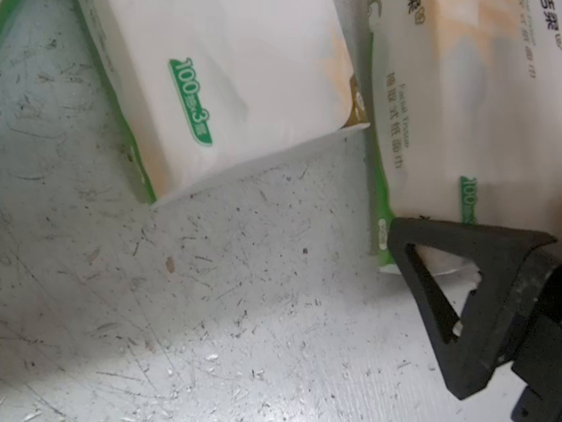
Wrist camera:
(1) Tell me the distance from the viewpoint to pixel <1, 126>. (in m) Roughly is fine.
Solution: 0.17 m.
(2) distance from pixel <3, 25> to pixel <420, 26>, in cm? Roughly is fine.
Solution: 17 cm.
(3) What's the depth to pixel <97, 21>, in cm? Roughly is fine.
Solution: 16 cm.
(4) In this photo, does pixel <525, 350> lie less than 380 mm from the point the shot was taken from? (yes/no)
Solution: Yes.
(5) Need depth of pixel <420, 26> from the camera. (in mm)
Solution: 215 mm.
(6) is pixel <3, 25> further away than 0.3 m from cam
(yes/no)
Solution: No.
